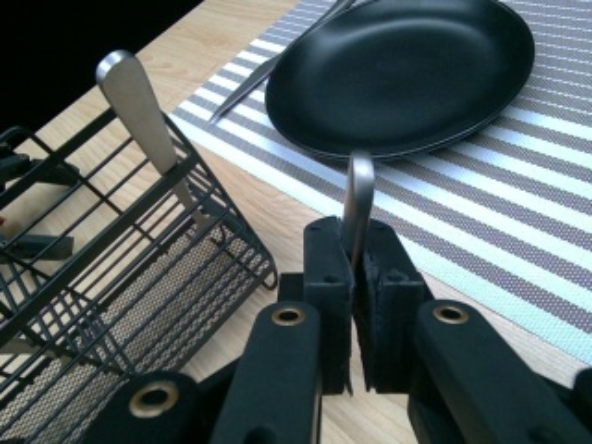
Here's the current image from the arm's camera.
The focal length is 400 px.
<question>Give the pixel coordinates of a rounded metal handle.</question>
<answer>column 143, row 111</answer>
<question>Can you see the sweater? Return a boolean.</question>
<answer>false</answer>
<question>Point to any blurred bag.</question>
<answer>I can't spot any blurred bag.</answer>
